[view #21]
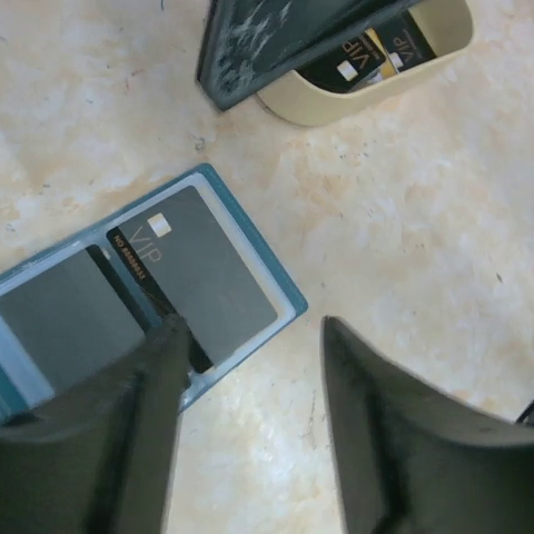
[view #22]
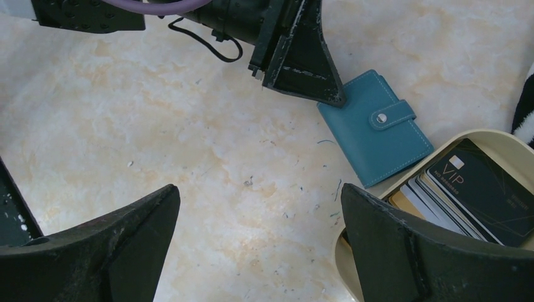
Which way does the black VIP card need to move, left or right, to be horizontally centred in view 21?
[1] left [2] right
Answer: [2]
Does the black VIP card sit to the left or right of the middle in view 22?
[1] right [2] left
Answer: [1]
